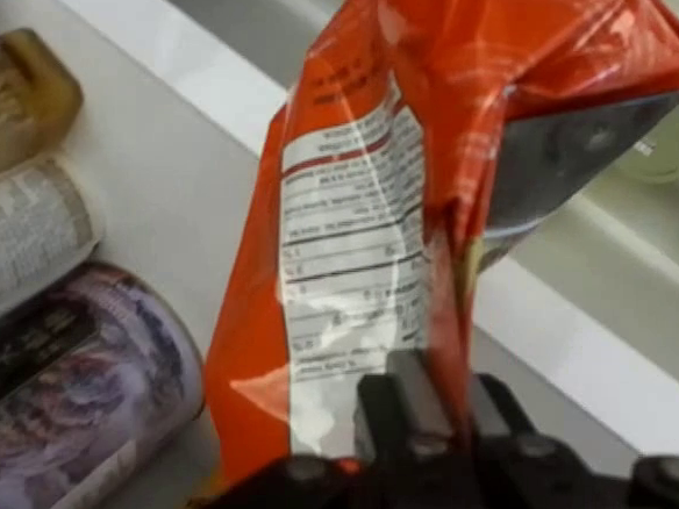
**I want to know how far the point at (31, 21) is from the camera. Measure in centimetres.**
34.4 centimetres, roughly.

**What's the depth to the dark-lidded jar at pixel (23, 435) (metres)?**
Its depth is about 0.334 metres.

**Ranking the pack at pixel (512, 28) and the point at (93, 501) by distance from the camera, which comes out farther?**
the point at (93, 501)

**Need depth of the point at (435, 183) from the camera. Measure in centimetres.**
Maybe 15.3 centimetres.

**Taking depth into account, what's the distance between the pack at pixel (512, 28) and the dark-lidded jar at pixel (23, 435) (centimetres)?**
Around 26.4 centimetres, point to point.

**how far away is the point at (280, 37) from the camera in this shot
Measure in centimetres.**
It's 75.4 centimetres away.

